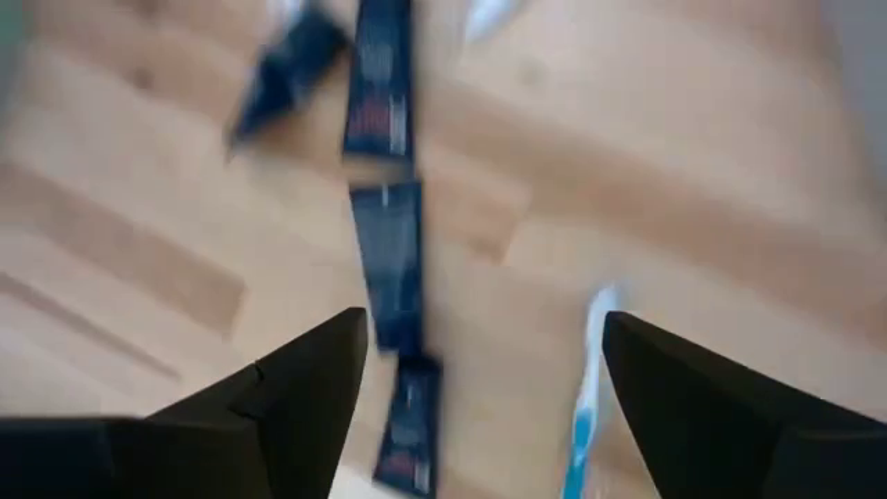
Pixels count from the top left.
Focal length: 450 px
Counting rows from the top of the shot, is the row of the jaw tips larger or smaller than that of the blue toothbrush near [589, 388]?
smaller
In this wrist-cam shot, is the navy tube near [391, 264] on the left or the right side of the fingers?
left
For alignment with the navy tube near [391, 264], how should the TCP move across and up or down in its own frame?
left by 4.1 cm, down by 4.2 cm
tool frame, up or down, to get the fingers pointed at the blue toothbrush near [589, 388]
down
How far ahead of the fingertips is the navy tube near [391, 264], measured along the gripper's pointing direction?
14.4 cm
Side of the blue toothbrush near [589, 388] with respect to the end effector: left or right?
right
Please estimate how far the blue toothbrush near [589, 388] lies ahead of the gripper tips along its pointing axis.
11.7 cm
